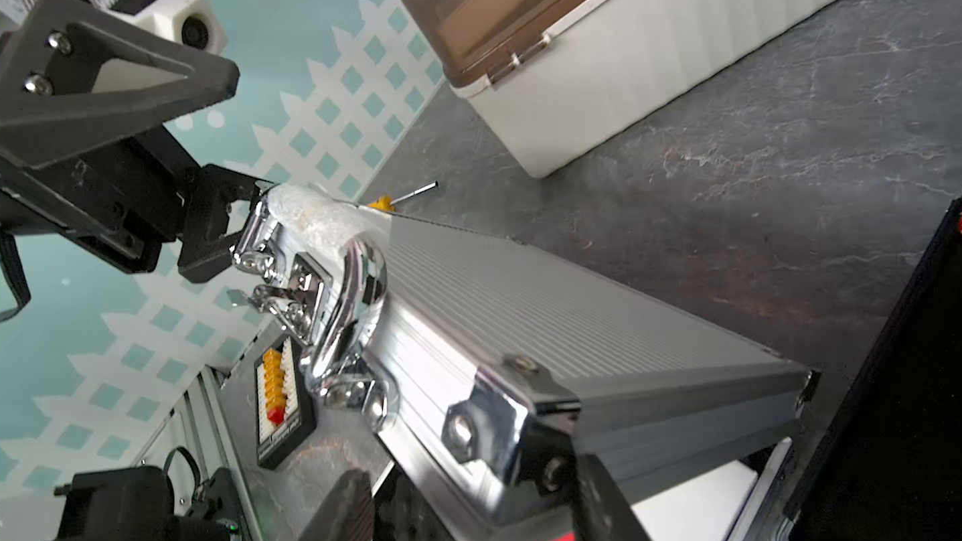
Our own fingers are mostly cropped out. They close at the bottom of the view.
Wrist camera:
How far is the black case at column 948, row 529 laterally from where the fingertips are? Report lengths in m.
0.194m to the right, roughly.
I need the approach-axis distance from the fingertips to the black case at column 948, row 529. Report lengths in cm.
Estimated 5.3cm.
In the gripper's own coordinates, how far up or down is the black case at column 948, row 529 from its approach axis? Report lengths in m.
It's 0.087m down in the gripper's frame.
